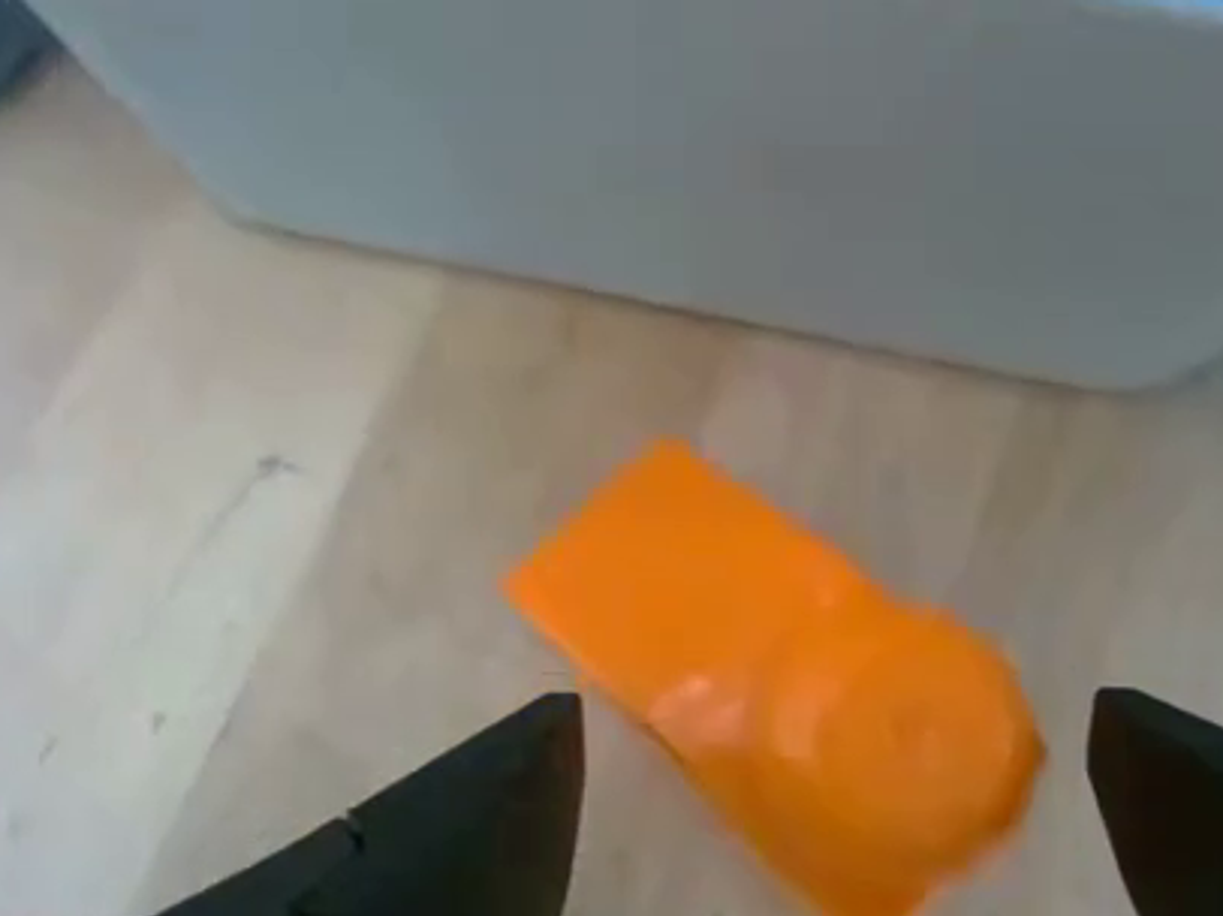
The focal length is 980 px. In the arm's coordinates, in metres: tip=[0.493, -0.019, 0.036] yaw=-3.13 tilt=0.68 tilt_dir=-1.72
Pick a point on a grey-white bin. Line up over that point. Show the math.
Grey-white bin: at (820, 152)
Spot straight below the gripper: (779, 758)
Gap right in the image: about -0.003 m
Gap up in the image: about 0.060 m
Image right, in the arm's axes = (cos(yaw), sin(yaw)) = (cos(-3.13), sin(-3.13)) = (-1.000, -0.012)
Image up, in the arm's axes = (-sin(yaw), cos(yaw)) = (0.012, -1.000)
Move = gap right * image right + gap up * image up = -0.003 * (-1.000, -0.012) + 0.060 * (0.012, -1.000) = (0.004, -0.060) m
Target = tip + move = (0.493, -0.019) + (0.004, -0.060) = (0.497, -0.079) m
Distance to move = sqrt(0.004^2 + (-0.060)^2) = 0.060 m
Lined up already (within 0.02 m)? 0.060 >= 0.02, so no
